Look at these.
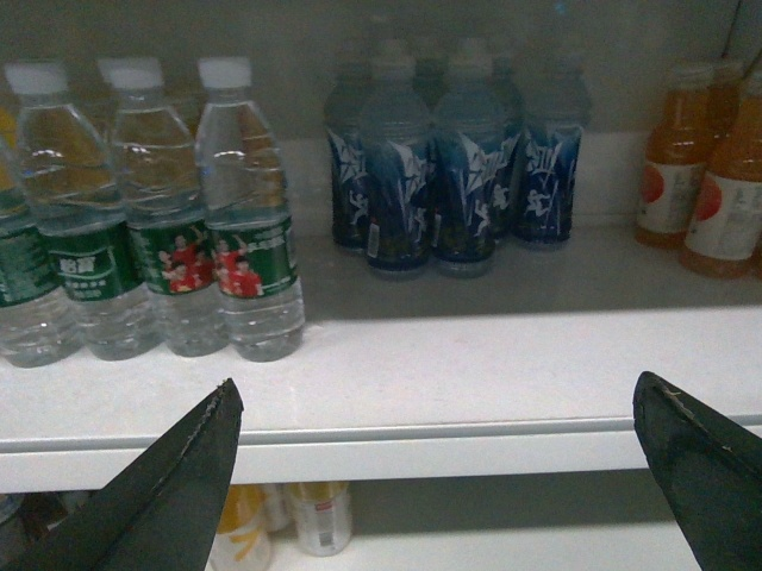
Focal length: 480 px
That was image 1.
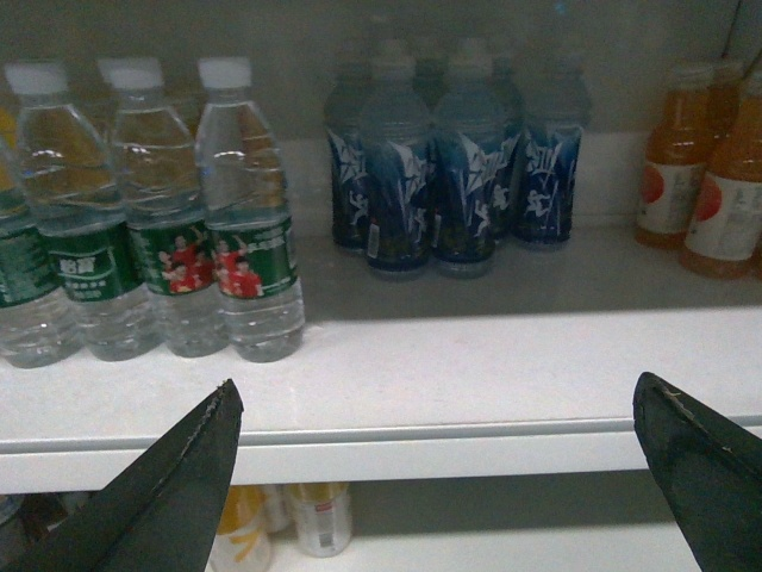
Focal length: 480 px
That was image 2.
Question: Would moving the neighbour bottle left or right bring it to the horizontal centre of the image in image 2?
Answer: right

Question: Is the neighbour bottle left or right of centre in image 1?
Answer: left

